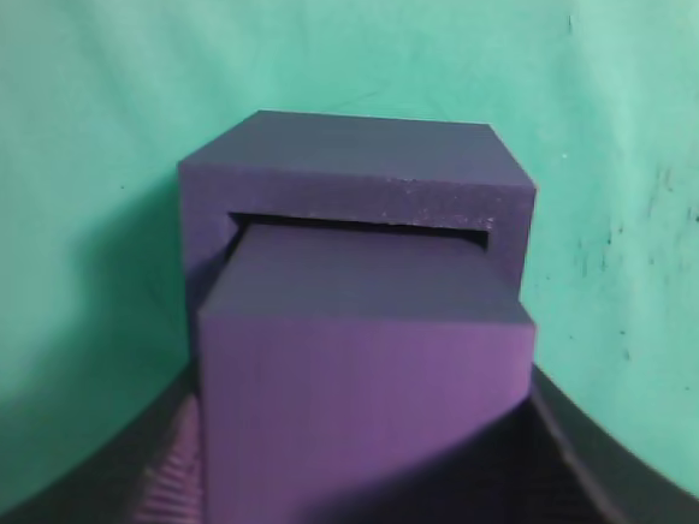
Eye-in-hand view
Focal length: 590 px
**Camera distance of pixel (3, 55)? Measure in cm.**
~21.8 cm.

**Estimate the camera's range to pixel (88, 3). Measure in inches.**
~8.3 in.

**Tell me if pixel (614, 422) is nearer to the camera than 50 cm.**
Yes.

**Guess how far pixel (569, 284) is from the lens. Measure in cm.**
~22.3 cm.

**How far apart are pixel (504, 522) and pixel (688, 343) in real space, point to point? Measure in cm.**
~16.3 cm.

